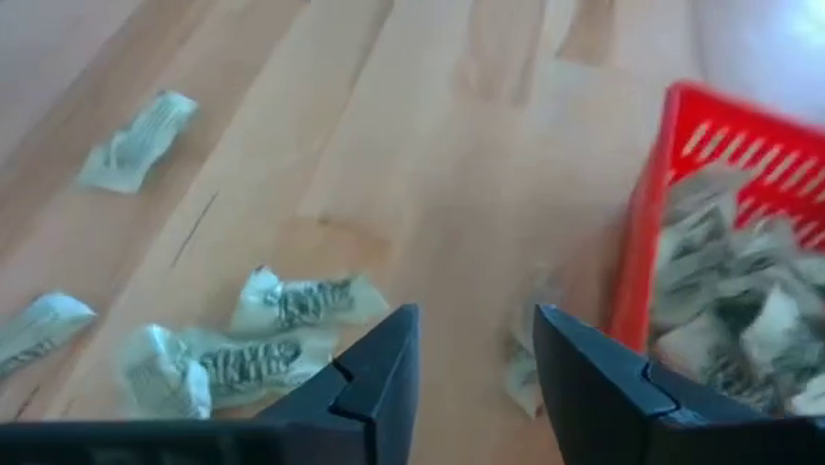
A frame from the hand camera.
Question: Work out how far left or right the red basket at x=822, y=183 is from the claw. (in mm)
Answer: right 143

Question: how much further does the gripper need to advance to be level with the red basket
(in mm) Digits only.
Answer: 87

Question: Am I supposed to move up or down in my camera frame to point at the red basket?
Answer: up

